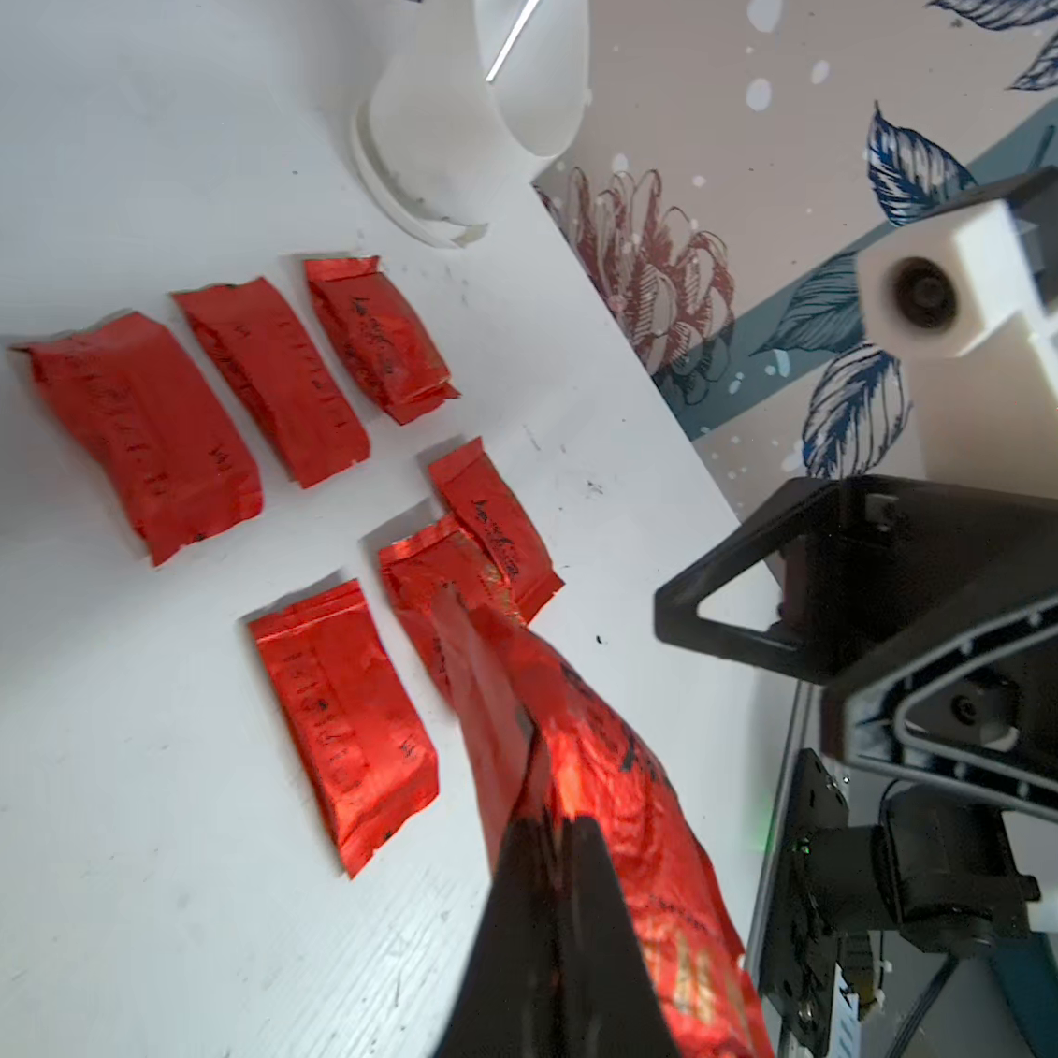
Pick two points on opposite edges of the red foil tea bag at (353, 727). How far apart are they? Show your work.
True span ≈ 5.1 cm
Edge pixels: (298, 750), (411, 704)
Span in the image = √((411 − 298)² + (750 − 704)²) = 122 px
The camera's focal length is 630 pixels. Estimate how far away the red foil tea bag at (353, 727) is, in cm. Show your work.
Distance = focal length × true span / span in the image = 630 × 5.1 / 122 = 26.3 cm
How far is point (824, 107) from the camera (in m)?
0.551
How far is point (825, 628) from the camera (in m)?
0.212
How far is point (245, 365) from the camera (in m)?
0.302
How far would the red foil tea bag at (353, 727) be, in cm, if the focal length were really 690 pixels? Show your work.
Distance = focal length × true span / span in the image = 690 × 5.1 / 122 = 28.8 cm
